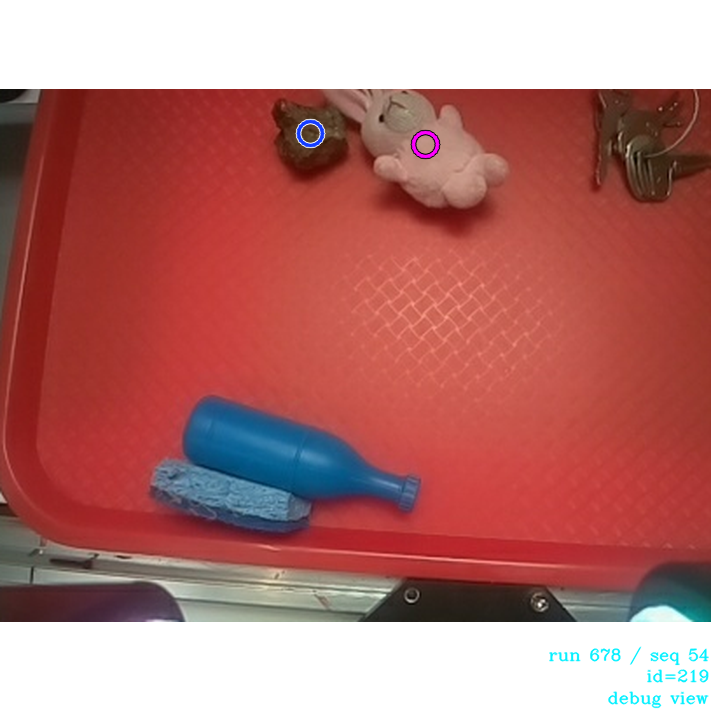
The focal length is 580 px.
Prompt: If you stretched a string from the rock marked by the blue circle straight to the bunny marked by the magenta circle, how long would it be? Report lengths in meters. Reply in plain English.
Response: Between the rock marked by the blue circle and the bunny marked by the magenta circle, the distance is 0.057 m.

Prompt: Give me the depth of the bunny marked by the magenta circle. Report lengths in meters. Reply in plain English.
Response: The camera's distance to the bunny marked by the magenta circle comes out to 0.271 m.

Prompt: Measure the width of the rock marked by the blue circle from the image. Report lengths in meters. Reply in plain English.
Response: To grasp the rock marked by the blue circle, the gripper must open about 0.036 m.

